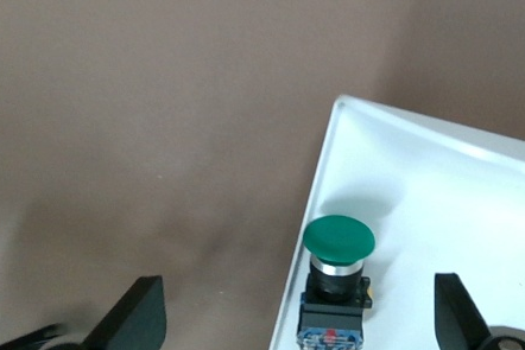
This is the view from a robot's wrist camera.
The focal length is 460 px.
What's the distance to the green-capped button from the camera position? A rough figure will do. The depth is 9 in.
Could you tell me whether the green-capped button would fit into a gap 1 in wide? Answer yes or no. No.
